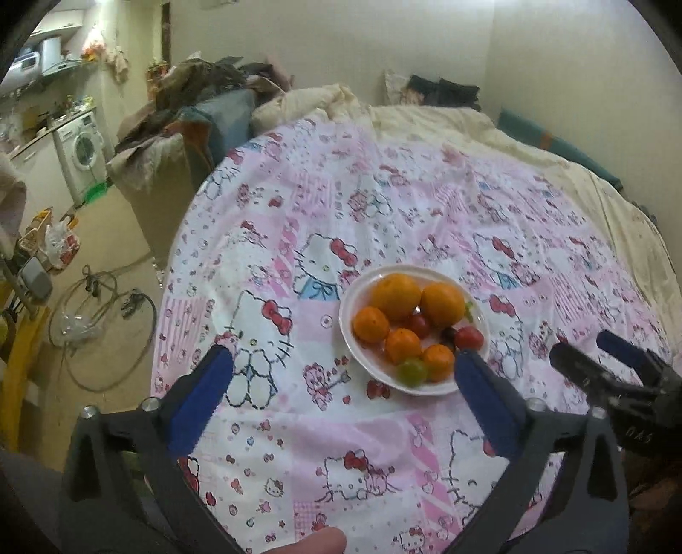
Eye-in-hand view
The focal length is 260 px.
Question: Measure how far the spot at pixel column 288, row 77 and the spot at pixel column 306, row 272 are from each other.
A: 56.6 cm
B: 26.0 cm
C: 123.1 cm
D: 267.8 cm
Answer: C

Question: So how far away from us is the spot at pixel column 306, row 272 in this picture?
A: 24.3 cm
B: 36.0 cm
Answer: B

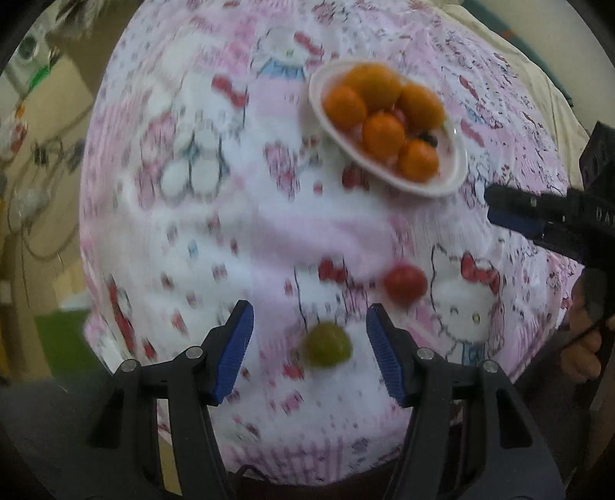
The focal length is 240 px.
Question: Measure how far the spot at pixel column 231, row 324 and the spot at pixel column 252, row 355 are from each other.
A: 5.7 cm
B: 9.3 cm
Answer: A

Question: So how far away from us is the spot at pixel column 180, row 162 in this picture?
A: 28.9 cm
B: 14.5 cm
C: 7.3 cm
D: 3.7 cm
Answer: B

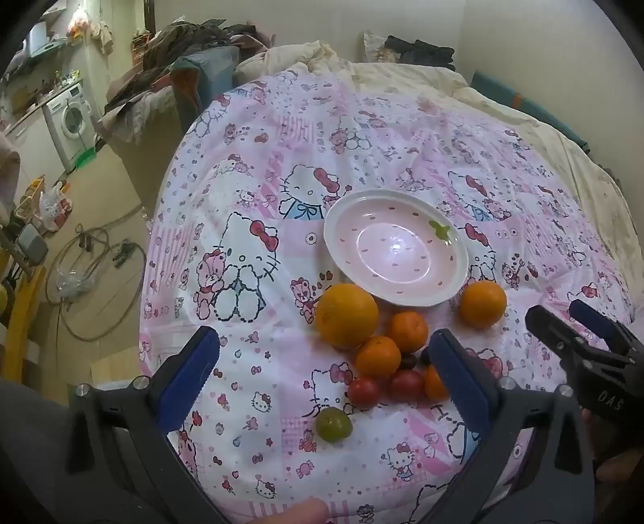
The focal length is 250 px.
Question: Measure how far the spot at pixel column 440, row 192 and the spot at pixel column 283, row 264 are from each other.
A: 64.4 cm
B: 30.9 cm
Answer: B

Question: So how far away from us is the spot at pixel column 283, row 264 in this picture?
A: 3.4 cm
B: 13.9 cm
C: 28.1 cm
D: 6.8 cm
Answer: C

